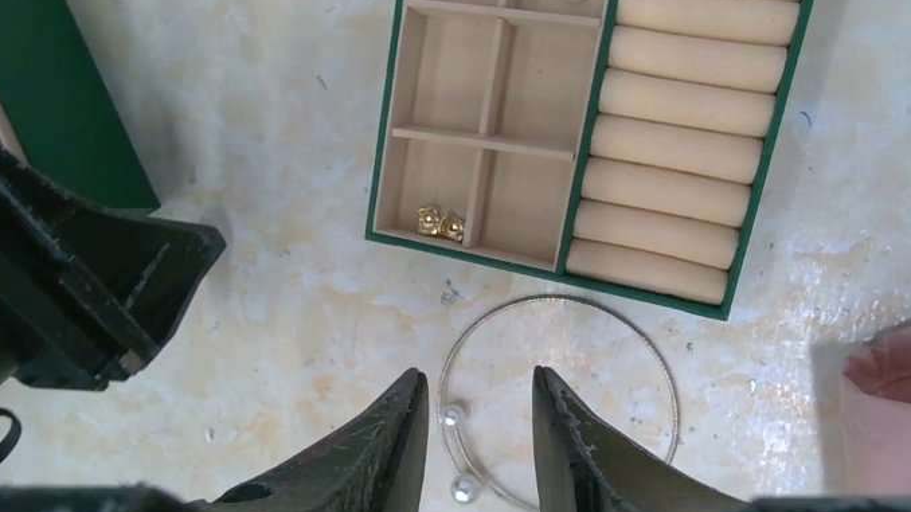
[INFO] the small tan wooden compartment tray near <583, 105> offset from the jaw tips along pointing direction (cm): 13.6
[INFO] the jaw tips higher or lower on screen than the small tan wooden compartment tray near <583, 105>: lower
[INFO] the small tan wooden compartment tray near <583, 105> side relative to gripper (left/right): right
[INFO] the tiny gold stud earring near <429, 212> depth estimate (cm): 26.3
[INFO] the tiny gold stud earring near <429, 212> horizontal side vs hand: left
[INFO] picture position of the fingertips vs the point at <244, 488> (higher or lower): higher
